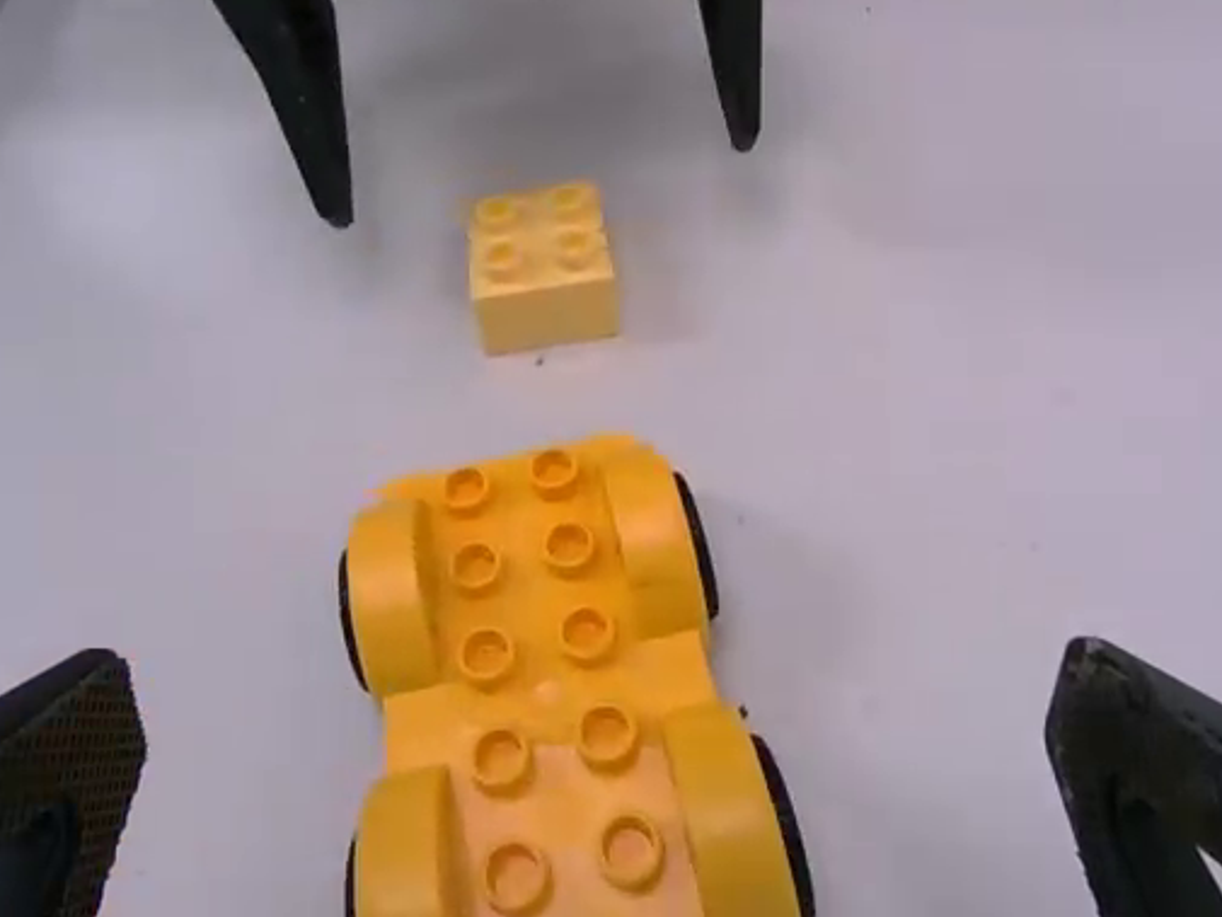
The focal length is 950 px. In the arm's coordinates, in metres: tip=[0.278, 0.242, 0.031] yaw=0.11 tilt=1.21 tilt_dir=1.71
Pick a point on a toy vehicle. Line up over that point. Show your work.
Toy vehicle: at (572, 775)
Where the gripper would land: (621, 836)
Gap right in the picture ≈ -0.007 m
Gap up in the picture ≈ 0.010 m
Picture right, in the arm's axes = (cos(yaw), sin(yaw)) = (cos(0.11), sin(0.11)) = (0.994, 0.110)
Picture up, in the arm's axes = (-sin(yaw), cos(yaw)) = (-0.110, 0.994)
Move = gap right × picture right + gap up × picture up = -0.007 × (0.994, 0.110) + 0.010 × (-0.110, 0.994) = (-0.008, 0.009) m
Target = tip + move = (0.278, 0.242) + (-0.008, 0.009) = (0.270, 0.251) m
Distance to move = √((-0.008)² + 0.009²) = 0.012 m
Lined up already (within 0.02 m)? 0.012 < 0.02, so yes
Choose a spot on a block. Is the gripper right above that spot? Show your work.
Block: at (540, 260)
Where the gripper would land: (621, 836)
Gap right in the picture ≈ -0.015 m
Gap up in the picture ≈ 0.120 m
Picture right, in the arm's axes = (cos(yaw), sin(yaw)) = (cos(0.11), sin(0.11)) = (0.994, 0.110)
Picture up, in the arm's axes = (-sin(yaw), cos(yaw)) = (-0.110, 0.994)
Move = gap right × picture right + gap up × picture up = -0.015 × (0.994, 0.110) + 0.120 × (-0.110, 0.994) = (-0.028, 0.118) m
Target = tip + move = (0.278, 0.242) + (-0.028, 0.118) = (0.250, 0.360) m
Distance to move = √((-0.028)² + 0.118²) = 0.121 m
Lined up (within 0.02 m)? 0.121 ≥ 0.02, so no
